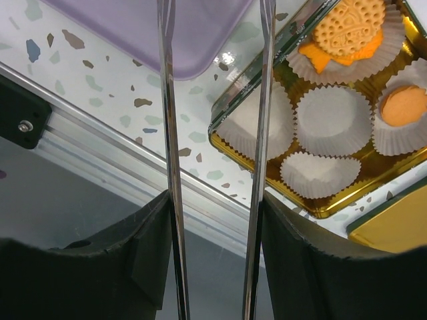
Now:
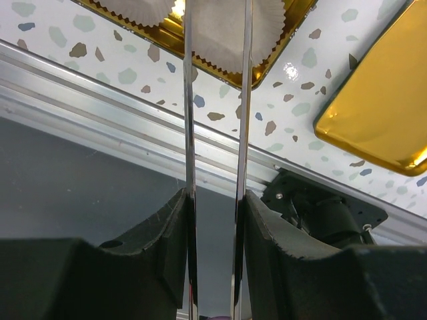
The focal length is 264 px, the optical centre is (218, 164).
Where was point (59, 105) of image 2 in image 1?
[147, 182]
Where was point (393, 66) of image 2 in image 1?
[418, 204]
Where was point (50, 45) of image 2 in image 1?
[160, 143]
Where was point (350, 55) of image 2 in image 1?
[389, 191]
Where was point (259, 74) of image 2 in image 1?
[327, 205]
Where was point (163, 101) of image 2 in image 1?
[235, 195]
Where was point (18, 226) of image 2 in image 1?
hidden
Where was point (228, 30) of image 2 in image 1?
[308, 164]
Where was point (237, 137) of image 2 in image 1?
hidden
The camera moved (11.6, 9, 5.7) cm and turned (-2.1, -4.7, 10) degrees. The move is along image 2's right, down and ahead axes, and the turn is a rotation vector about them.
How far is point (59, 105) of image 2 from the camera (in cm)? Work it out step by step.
Same point in image 1: (147, 182)
Lens distortion: small
With the camera's turn undone = (147, 182) rotated by (2.1, 4.7, -10) degrees = (173, 182)
Disparity in x = 173 − 59 = 114 px
Pixels from centre = 173 − 218 = -45 px
Depth = (focal length × move right − pixels from centre × move ahead) ÷ disparity = (264 × 11.6 − (-45) × 5.7) ÷ 114 = (3062.4 − (-256.5)) ÷ 114 = 3318.9 ÷ 114 = 29.1 cm
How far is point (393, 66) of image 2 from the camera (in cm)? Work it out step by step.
Same point in image 1: (418, 204)
Lens distortion: small
With the camera's turn undone = (418, 204) rotated by (2.1, 4.7, -10) degrees = (457, 157)
Disparity in y = 157 − 66 = 91 px
Pixels from centre = 157 − 164 = -7 px
Depth = (focal length × move down − pixels from centre × move ahead) ÷ disparity = (264 × 9 − (-7) × 5.7) ÷ 91 = (2376 − (-39.9)) ÷ 91 = 2415.9 ÷ 91 = 26.5 cm
